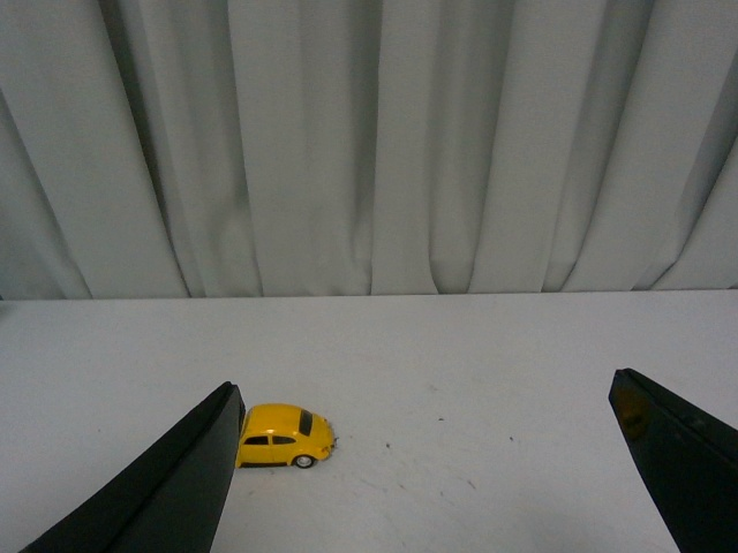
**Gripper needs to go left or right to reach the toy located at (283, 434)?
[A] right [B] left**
B

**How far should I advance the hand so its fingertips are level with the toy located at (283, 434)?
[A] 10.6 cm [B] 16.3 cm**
B

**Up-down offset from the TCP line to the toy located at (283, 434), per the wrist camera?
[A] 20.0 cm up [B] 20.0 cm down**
B

